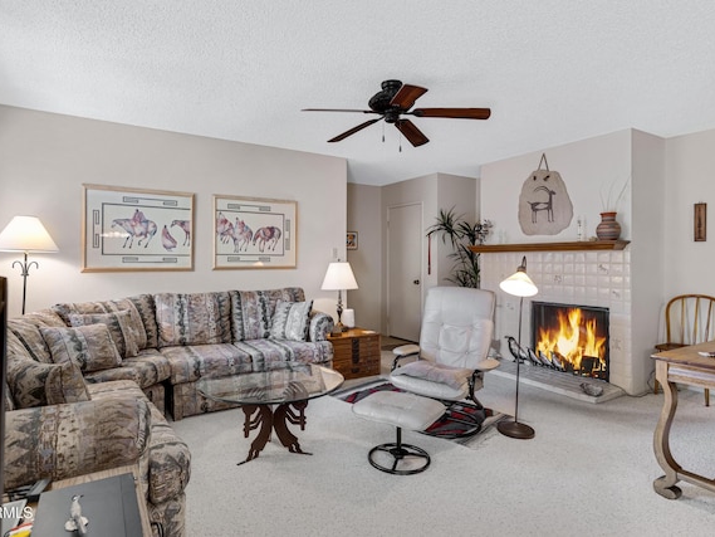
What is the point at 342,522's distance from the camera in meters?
2.10

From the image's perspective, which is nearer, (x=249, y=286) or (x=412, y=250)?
(x=249, y=286)

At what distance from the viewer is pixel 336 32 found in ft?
7.73

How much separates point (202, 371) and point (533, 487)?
250 centimetres

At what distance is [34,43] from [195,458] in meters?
2.70

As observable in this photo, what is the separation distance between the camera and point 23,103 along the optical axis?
341cm

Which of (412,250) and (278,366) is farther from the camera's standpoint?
(412,250)

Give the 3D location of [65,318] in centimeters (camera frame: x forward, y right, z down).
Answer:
(334, -233, 40)

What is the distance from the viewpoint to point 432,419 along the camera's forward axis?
2.55 meters

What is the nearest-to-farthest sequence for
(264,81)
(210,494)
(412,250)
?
(210,494), (264,81), (412,250)

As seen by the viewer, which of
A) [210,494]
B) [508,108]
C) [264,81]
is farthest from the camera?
[508,108]

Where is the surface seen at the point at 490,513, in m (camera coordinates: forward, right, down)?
(2.20, 0.68, 1.25)

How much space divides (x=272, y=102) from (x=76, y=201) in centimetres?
200

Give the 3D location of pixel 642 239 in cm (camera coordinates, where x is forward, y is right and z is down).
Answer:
(423, 277, -28)

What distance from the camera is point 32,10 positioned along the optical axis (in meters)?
2.13

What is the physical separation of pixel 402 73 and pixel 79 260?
3194 millimetres

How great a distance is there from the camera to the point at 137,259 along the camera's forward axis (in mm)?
4027

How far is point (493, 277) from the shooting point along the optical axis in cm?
537

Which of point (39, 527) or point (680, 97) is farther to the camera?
point (680, 97)

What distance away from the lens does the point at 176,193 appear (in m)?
4.18

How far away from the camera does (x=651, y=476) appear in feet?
8.52

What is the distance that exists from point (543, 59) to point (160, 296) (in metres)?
3.66

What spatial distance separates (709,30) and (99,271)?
4.72 meters
